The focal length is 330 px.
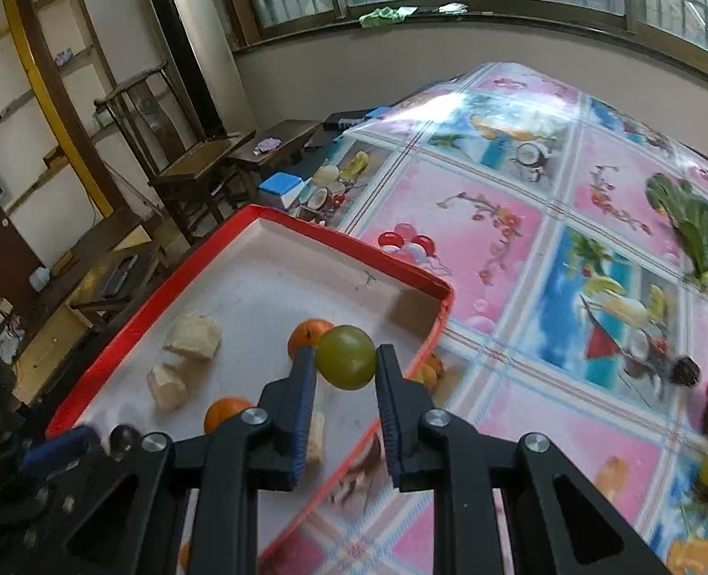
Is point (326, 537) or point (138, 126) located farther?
point (138, 126)

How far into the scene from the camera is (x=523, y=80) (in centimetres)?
33.5

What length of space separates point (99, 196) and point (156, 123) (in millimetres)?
585

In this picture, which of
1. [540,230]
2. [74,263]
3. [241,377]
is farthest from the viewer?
[74,263]

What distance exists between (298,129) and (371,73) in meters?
0.420

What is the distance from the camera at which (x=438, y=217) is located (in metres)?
0.259

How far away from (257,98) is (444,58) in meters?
1.161

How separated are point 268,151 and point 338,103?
1.757 feet

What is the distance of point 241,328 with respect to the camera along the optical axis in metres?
0.239

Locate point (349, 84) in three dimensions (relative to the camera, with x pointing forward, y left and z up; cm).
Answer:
(131.4, 1.6, 93.3)

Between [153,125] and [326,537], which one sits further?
[153,125]

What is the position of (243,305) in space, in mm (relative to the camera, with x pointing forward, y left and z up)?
(252, 88, -15)

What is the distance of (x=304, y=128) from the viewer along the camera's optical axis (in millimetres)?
1231

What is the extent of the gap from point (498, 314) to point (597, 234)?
0.123 meters

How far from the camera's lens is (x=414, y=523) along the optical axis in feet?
0.457

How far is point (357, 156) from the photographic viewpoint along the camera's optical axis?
302 mm

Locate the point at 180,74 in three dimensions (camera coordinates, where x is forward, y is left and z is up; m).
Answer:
(1.265, 0.893, 1.097)

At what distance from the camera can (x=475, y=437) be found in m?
0.071

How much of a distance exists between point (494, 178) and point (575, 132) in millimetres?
133

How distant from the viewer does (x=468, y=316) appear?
215mm

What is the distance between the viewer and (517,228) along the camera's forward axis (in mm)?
239

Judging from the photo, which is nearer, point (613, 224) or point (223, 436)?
point (223, 436)

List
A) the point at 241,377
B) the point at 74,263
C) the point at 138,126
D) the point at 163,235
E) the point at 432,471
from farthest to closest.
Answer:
the point at 163,235 → the point at 74,263 → the point at 138,126 → the point at 241,377 → the point at 432,471
